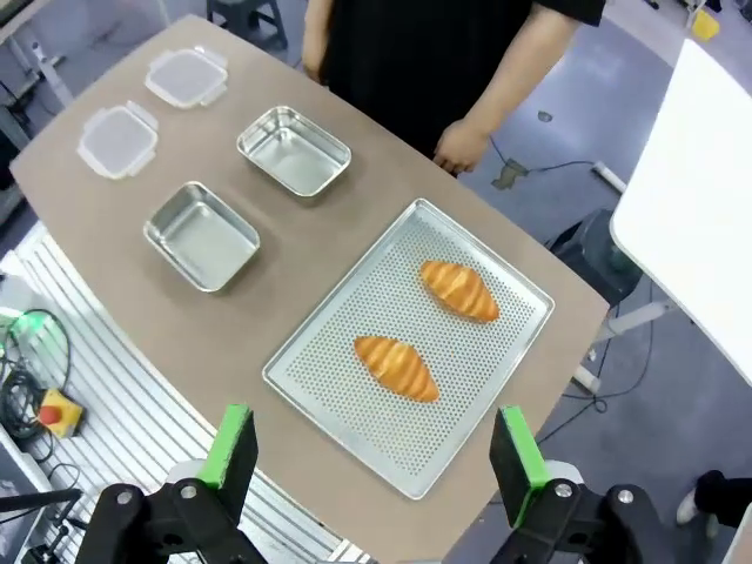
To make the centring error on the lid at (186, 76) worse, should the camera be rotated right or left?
right
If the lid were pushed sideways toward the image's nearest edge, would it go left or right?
left
